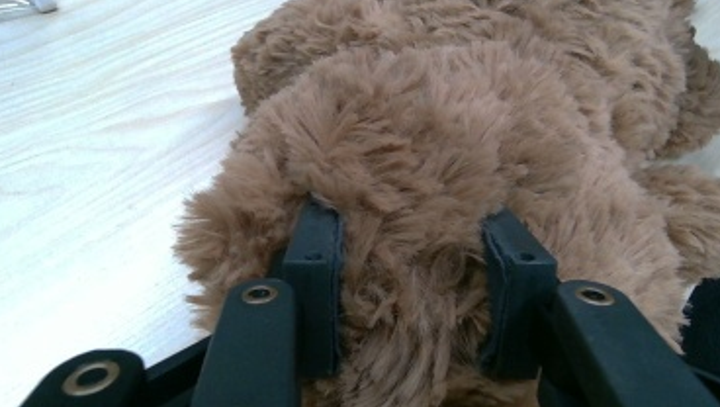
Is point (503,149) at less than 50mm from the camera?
No
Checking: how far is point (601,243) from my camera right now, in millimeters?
98mm
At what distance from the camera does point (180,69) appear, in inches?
10.0in
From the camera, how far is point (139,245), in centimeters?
18.2cm
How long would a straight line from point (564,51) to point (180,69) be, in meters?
0.209m
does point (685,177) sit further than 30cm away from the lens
No
